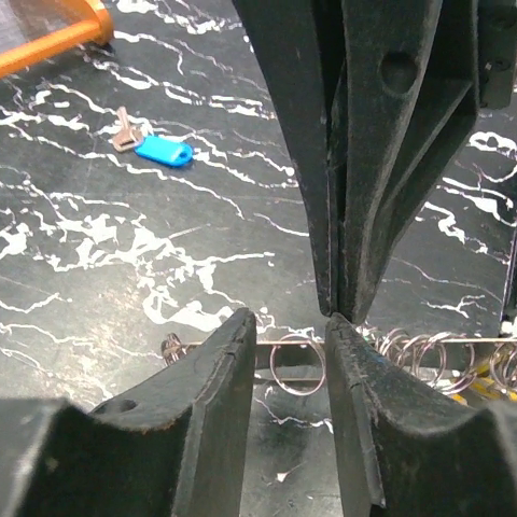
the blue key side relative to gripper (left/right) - left
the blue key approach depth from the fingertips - 8.3 inches
